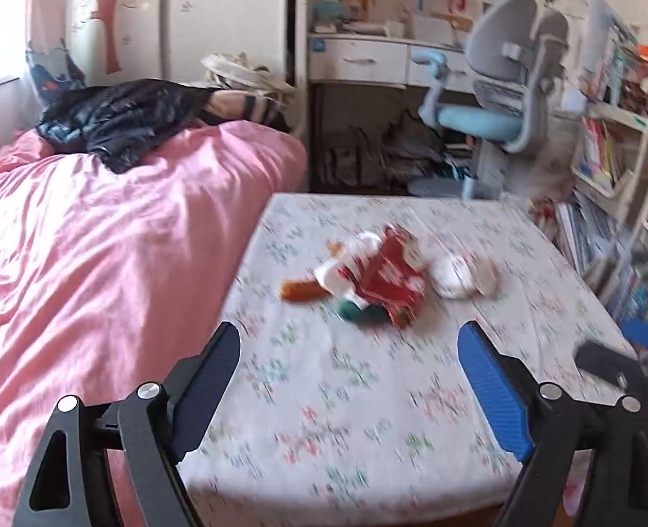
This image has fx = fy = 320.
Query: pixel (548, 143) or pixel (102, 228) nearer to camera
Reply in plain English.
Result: Going with pixel (102, 228).
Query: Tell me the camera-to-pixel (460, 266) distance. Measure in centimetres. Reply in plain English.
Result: Estimated at 36.5 cm.
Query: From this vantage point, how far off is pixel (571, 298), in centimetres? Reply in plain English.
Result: 34.2 cm, roughly.
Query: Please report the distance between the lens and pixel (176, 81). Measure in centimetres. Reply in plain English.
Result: It's 113.5 cm away.
